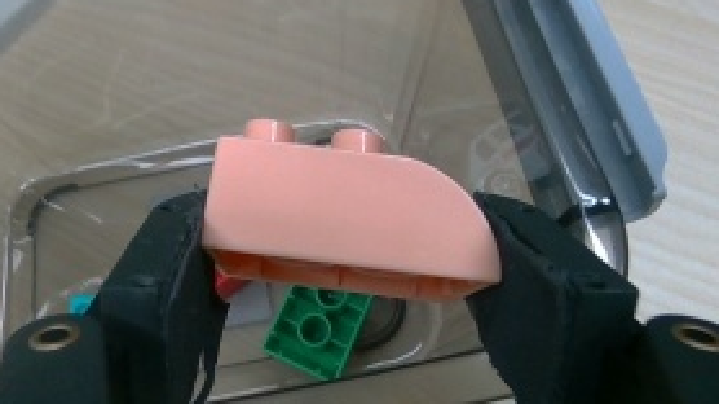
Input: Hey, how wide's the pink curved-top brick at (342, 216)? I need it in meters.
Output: 0.030 m.
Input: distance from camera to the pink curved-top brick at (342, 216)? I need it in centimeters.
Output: 9.5 cm.
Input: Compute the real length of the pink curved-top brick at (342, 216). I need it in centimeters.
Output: 4.7 cm.
